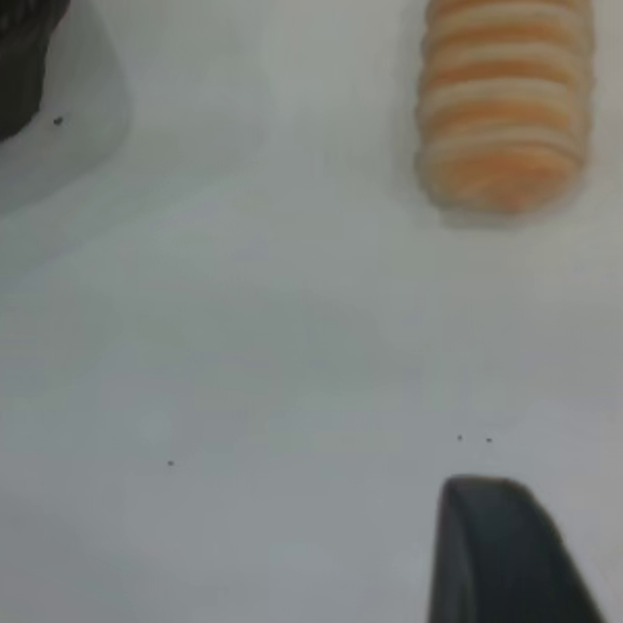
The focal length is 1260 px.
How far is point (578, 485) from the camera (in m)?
0.429
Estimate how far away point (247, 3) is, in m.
0.562
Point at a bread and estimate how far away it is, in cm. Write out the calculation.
Position in the image: (508, 48)
Endpoints: (423, 43), (592, 58)
Apparent size = sqrt((592 - 423)**2 + (58 - 43)**2) = 170 px
Real size ~ 6.3 cm
Distance = focal length * real size / apparent size = 1260 * 6.3 / 170 = 46.7 cm
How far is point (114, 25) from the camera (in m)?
0.573
